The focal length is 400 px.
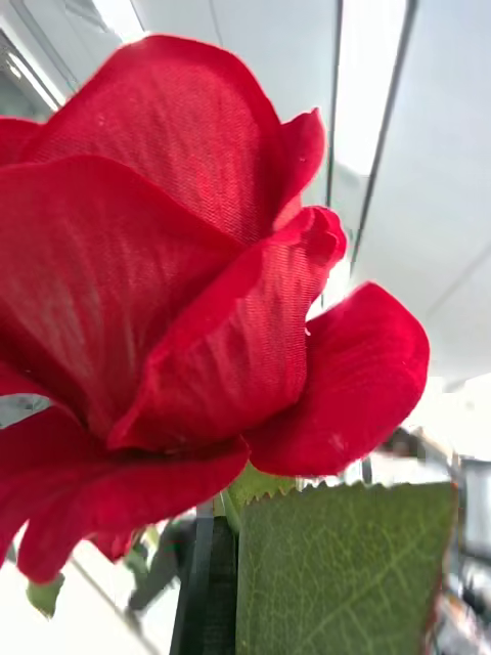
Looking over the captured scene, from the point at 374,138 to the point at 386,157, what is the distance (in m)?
0.260

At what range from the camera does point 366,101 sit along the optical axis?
2206mm

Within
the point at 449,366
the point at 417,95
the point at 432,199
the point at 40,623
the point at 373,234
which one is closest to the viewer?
the point at 40,623

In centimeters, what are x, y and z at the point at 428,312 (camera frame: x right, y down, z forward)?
(190.1, -15.5, 411.3)

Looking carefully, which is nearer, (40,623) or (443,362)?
(40,623)

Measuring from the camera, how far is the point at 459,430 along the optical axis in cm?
519.8

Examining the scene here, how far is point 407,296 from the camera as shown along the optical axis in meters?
4.086

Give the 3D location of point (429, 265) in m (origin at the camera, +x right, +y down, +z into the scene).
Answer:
(1.579, -0.529, 3.394)

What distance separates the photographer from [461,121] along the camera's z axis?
81.75 inches

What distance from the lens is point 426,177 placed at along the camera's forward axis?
255.8cm

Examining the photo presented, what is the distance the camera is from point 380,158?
2.655 metres

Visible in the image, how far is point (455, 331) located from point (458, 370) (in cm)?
96.7

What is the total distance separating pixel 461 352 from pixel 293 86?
3.298 m

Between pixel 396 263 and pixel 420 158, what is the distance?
133.8 cm

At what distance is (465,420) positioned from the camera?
5.243 m

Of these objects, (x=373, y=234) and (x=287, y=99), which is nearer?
(x=287, y=99)

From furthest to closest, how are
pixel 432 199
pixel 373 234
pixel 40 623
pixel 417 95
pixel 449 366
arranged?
pixel 449 366
pixel 373 234
pixel 432 199
pixel 417 95
pixel 40 623

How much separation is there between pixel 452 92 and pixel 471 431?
4.454 metres

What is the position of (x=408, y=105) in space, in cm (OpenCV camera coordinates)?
(90.7, -121.9, 218.0)

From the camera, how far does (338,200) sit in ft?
11.106

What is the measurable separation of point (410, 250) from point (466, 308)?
80.6cm

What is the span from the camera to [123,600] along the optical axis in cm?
60.6
